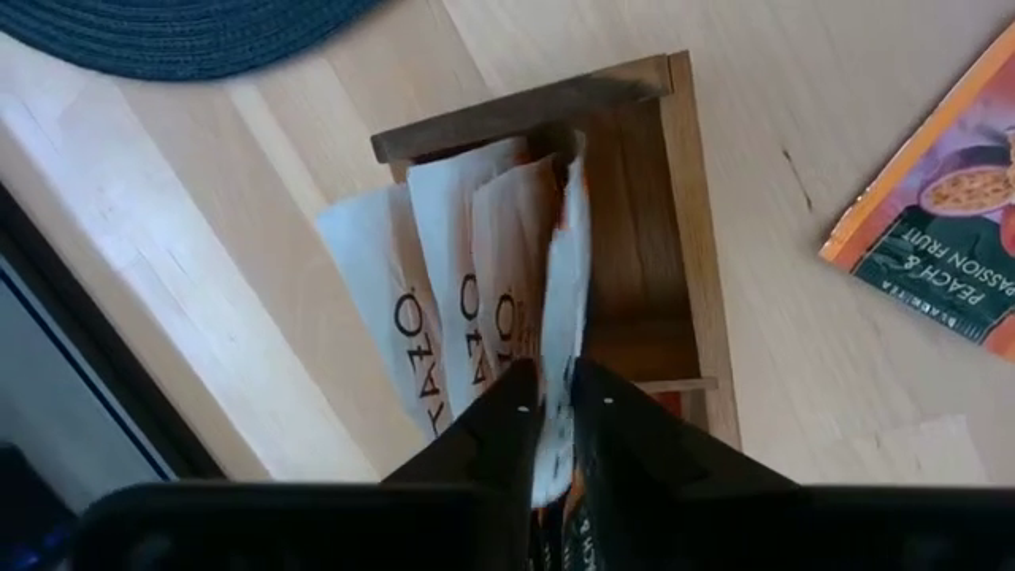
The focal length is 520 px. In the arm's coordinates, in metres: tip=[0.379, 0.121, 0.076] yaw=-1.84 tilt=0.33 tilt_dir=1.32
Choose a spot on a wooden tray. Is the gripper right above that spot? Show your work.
Wooden tray: at (657, 316)
Going straight down, the gripper lands at: (613, 273)
Error right in the picture ~ 0.016 m
Error up in the picture ~ -0.014 m
Picture right, in the arm's axes = (cos(yaw), sin(yaw)) = (cos(-1.84), sin(-1.84)) = (-0.266, -0.964)
Picture up, in the arm's axes = (-sin(yaw), cos(yaw)) = (0.964, -0.266)
Move = error right * picture right + error up * picture up = 0.016 * (-0.266, -0.964) + (-0.014) * (0.964, -0.266) = (-0.018, -0.012) m
Goal = tip + move = (0.379, 0.121) + (-0.018, -0.012) = (0.361, 0.109) m
Length of the move = sqrt((-0.018)**2 + (-0.012)**2) = 0.022 m
Lined up (within 0.02 m)? 0.022 >= 0.02, so no
